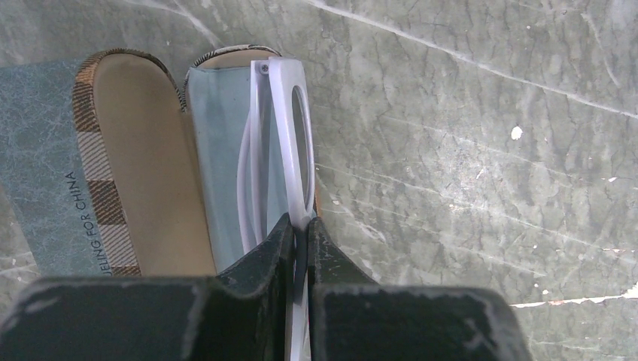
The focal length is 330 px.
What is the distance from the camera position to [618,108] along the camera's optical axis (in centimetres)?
18.1

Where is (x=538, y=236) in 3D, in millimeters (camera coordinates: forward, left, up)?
(203, -139, -34)

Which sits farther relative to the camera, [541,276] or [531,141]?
[541,276]

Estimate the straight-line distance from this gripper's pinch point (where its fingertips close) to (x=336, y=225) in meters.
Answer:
0.052

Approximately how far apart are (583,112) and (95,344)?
0.234m

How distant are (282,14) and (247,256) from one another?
0.129 meters

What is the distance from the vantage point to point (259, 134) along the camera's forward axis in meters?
0.127

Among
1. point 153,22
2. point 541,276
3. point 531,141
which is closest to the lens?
point 153,22

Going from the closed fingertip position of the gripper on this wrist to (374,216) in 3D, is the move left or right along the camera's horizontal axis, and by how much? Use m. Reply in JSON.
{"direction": "right", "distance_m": 0.040}

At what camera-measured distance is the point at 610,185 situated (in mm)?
194

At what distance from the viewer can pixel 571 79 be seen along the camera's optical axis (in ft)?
0.578

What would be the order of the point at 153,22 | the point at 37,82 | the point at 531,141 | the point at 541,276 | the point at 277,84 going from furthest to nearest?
the point at 541,276 → the point at 531,141 → the point at 153,22 → the point at 37,82 → the point at 277,84

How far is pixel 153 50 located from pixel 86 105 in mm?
75

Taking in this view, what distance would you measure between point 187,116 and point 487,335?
0.502 ft

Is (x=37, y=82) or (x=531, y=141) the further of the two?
(x=531, y=141)

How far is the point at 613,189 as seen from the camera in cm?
19.4

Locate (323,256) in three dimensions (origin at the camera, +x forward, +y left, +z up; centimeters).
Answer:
(9.4, -0.1, -2.1)

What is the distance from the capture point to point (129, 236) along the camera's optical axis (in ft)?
0.395

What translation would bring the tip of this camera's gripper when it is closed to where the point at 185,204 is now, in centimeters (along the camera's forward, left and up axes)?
(0.1, 5.5, 0.7)

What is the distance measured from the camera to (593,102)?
180mm

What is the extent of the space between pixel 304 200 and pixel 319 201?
0.060 metres

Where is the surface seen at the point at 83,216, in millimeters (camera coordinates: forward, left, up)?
(157, 114, -17)

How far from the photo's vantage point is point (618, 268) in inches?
8.27

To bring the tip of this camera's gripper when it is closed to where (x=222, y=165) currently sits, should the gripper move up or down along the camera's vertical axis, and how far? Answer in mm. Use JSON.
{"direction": "up", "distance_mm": 26}

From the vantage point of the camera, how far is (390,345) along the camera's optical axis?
1.19 inches

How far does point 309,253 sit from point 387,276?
0.126 m

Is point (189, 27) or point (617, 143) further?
point (617, 143)
